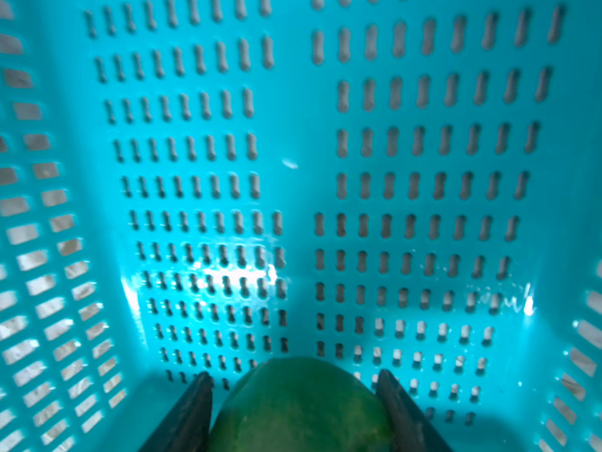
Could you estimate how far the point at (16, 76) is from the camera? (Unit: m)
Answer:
Approximately 0.113 m.
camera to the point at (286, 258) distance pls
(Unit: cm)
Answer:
It's 12.6 cm away.
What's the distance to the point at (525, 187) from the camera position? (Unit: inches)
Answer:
The depth is 4.0 in.
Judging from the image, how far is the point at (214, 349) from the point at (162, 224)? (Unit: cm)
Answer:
Roughly 7.1 cm in a straight line.
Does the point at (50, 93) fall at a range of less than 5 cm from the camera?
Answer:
no
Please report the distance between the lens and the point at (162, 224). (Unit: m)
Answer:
The point at (162, 224) sits about 0.132 m away.
